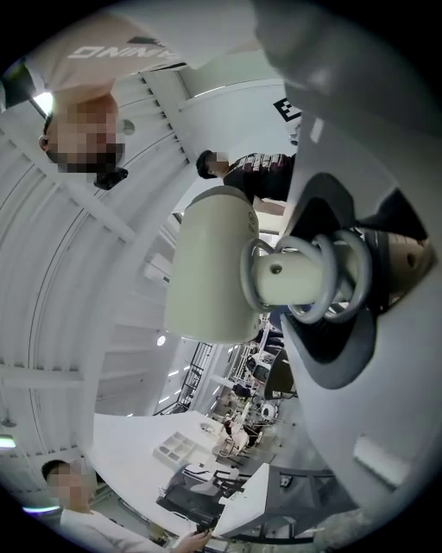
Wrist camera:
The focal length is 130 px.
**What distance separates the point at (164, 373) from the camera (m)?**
5.65 metres

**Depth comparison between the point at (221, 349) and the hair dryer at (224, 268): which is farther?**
the point at (221, 349)

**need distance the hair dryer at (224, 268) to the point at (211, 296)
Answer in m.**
0.02 metres

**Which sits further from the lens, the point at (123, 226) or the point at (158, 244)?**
the point at (158, 244)

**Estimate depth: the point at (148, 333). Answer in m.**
6.17 metres

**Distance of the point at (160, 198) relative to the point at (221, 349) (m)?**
6.57 metres

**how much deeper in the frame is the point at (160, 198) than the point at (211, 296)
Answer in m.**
1.56 metres

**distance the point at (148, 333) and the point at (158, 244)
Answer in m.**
4.56 metres

